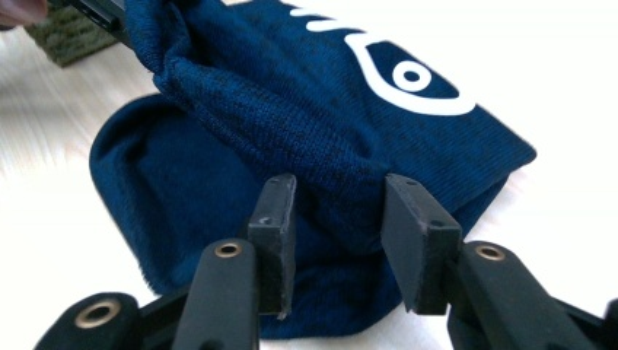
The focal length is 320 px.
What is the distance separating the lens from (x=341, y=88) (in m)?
0.14

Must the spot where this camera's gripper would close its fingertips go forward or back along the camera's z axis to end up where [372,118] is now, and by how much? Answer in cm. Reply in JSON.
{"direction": "forward", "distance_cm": 3.0}

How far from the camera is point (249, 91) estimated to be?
112 mm

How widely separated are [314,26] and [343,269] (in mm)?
124

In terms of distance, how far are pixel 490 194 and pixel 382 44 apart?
0.10 meters

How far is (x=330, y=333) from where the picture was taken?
114mm

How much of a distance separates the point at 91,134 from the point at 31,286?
0.367 feet

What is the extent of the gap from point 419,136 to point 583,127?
0.13 m

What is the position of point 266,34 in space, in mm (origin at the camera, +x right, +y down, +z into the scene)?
(-22, -72, 162)

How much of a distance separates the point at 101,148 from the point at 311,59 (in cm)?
14.7

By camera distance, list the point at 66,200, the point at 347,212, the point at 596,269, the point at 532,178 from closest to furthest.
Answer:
the point at 347,212 < the point at 596,269 < the point at 532,178 < the point at 66,200

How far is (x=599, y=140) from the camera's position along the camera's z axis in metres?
0.19

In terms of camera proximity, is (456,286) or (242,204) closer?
(456,286)

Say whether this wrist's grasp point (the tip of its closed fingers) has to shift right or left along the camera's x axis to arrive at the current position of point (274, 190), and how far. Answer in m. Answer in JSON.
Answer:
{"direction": "left", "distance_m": 0.018}

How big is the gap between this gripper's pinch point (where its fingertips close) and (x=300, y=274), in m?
0.04

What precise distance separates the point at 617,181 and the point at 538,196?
0.142ft

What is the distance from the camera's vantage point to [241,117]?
10.8cm

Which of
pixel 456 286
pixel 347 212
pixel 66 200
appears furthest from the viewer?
pixel 66 200

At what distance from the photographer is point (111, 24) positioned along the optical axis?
0.16 m

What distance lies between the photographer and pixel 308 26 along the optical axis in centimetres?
16.8

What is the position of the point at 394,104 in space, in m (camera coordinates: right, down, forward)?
(0.041, -0.034, 0.151)

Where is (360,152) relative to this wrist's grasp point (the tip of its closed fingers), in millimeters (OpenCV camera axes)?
(11, -15, 8)

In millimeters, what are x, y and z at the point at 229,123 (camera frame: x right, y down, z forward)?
(-29, -19, 116)

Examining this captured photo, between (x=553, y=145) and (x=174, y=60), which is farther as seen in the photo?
(x=553, y=145)

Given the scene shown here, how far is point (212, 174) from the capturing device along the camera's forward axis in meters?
0.19

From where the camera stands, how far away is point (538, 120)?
200mm

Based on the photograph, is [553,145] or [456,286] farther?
[553,145]
